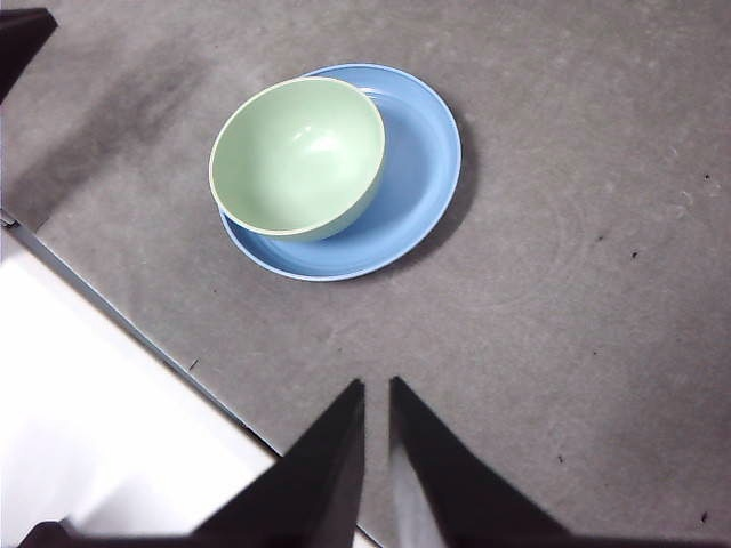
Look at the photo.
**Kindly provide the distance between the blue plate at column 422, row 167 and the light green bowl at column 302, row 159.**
Roughly 4.0 inches in a straight line.

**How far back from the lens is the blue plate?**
I'd estimate 16.3 inches.

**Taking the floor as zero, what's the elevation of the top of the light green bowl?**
Its top is 2.2 inches up.

